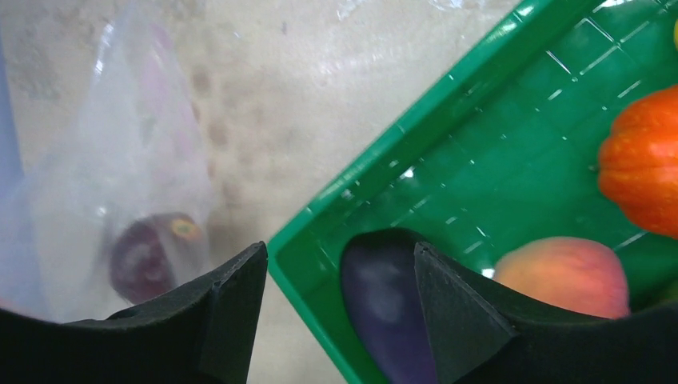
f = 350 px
- point column 143, row 238 or point column 610, row 270 nearer camera: point column 610, row 270
- point column 69, row 126 distance to camera (cm): 45
- point column 548, row 162 range from camera (cm): 23
- distant one of point column 603, row 82, point column 229, row 340: point column 603, row 82
- distance camera to point column 339, row 363 (cm): 25
- spatial distance point column 548, row 162 to point column 69, row 126 (cm): 55
- distance from point column 143, row 238 to point column 339, row 363 (cm): 18
- range point column 229, row 340 to point column 610, row 270 (cm): 21
